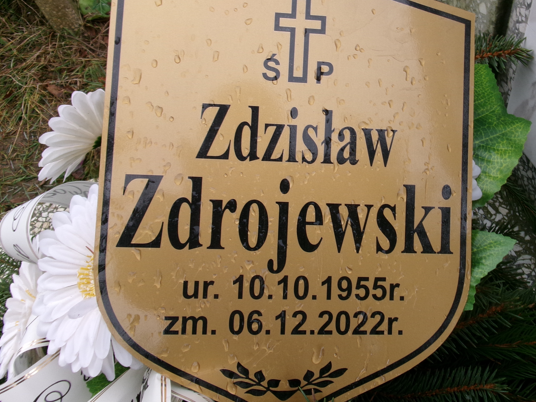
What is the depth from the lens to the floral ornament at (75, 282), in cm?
32.5
